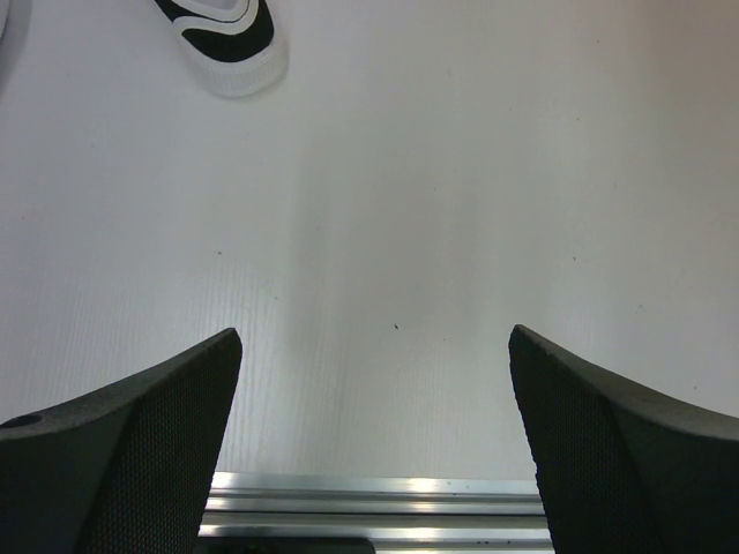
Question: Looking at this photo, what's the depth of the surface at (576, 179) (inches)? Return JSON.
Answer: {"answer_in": 17}

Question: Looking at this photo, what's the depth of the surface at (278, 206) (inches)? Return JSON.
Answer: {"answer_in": 15}

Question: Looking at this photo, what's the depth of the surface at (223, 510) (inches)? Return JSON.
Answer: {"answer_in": 14}

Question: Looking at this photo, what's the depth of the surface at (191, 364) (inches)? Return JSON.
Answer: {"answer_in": 4}

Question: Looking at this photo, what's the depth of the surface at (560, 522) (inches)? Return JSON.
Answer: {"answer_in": 4}

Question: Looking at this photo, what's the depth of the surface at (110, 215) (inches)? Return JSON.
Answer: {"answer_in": 14}

